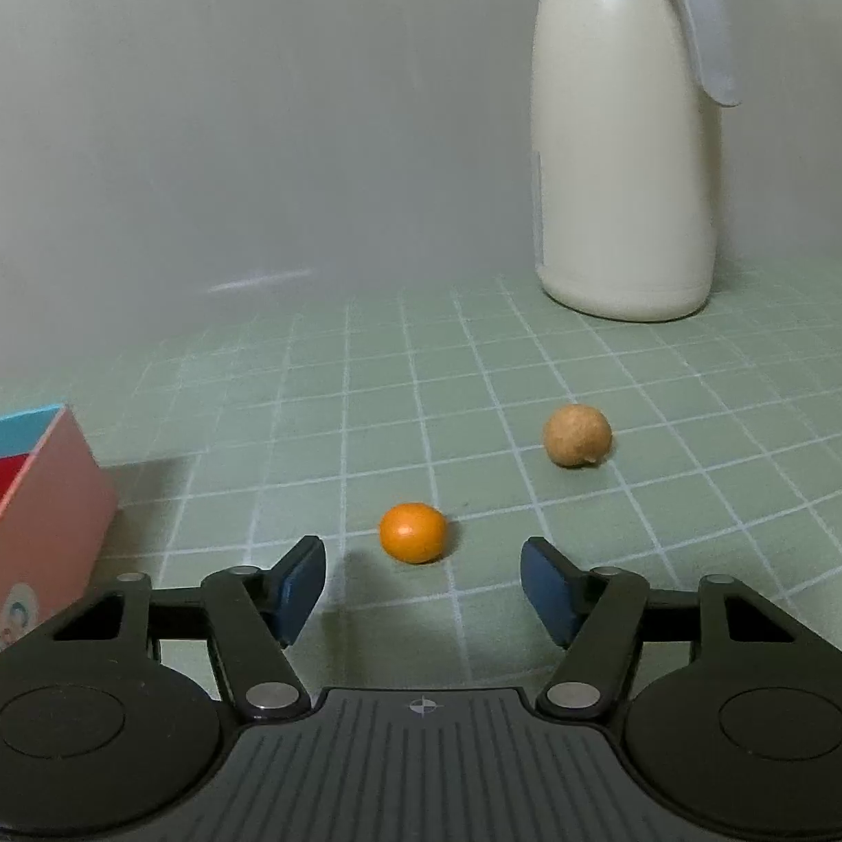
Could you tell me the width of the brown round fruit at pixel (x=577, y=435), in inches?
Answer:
1.1 inches
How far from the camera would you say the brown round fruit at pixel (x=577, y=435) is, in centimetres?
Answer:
19.5 centimetres
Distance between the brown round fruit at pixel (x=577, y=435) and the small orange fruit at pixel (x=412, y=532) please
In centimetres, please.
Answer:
7.6 centimetres
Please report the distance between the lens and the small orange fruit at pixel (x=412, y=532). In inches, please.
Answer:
6.7 inches
